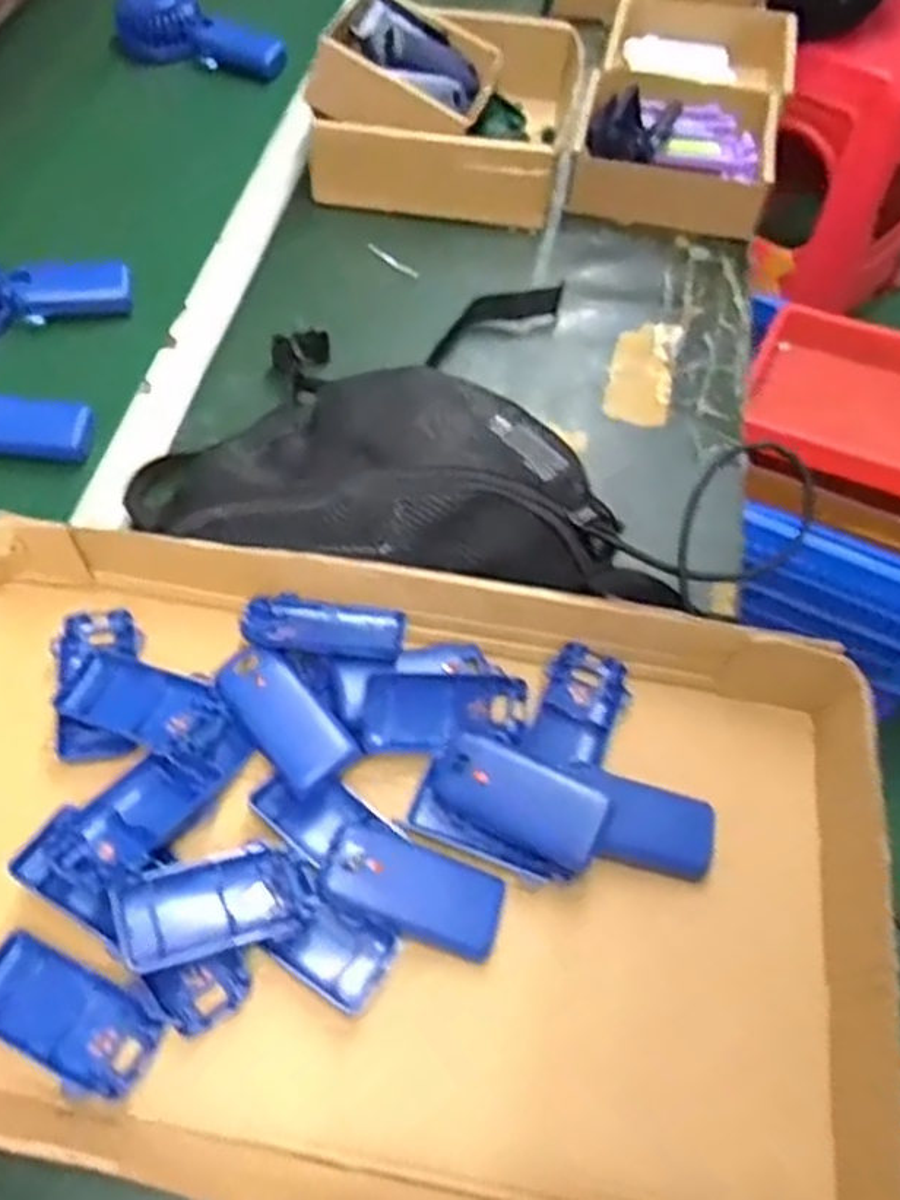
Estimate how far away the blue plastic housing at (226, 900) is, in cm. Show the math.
Edges: (114, 932), (308, 879)
Actual span ≈ 9.8 cm
Span in the image = √((308 - 114)² + (932 - 879)²) = 201 px
Focal length ≈ 920 px
Depth = focal length × actual span / span in the image = 920 × 9.8 / 201 = 44.9 cm
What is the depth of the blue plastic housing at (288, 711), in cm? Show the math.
Edges: (230, 658), (335, 777)
Actual span ≈ 8.8 cm
Span in the image = √((335 - 230)² + (777 - 658)²) = 159 px
Depth = focal length × actual span / span in the image = 920 × 8.8 / 159 = 50.9 cm
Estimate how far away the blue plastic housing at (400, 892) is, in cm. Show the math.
Edges: (328, 850), (497, 929)
Actual span ≈ 9.3 cm
Span in the image = √((497 - 328)² + (929 - 850)²) = 187 px
Depth = focal length × actual span / span in the image = 920 × 9.3 / 187 = 45.8 cm
